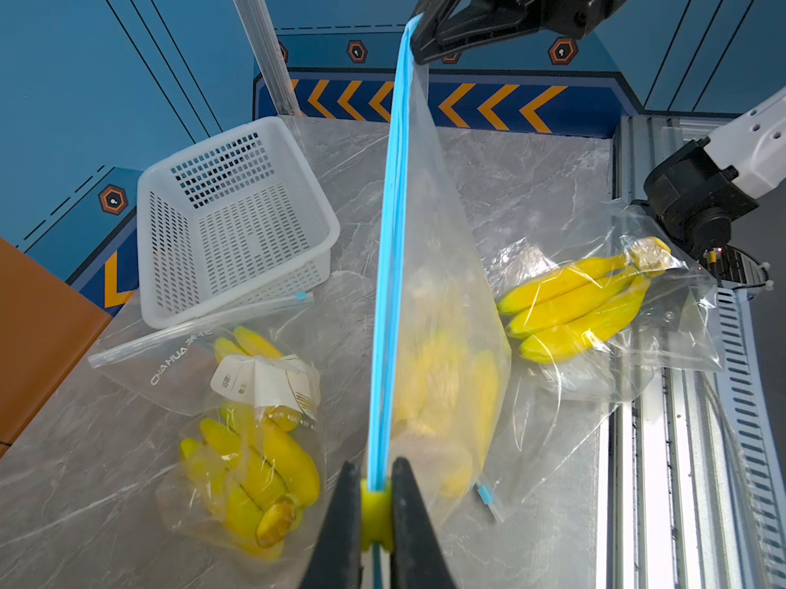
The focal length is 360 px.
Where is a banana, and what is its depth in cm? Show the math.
Location: (559, 343)
Edge pixels: (530, 360), (644, 295)
Size in the image = sqrt((644 - 530)^2 + (360 - 295)^2) = 131 px
Real size: about 15.4 cm
Distance from the camera = focal length * real size / size in the image = 360 * 15.4 / 131 = 42.3 cm
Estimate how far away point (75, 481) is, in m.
0.440
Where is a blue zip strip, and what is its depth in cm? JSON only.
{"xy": [394, 198], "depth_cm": 11.7}
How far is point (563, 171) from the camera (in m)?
0.600
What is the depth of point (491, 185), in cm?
61.1
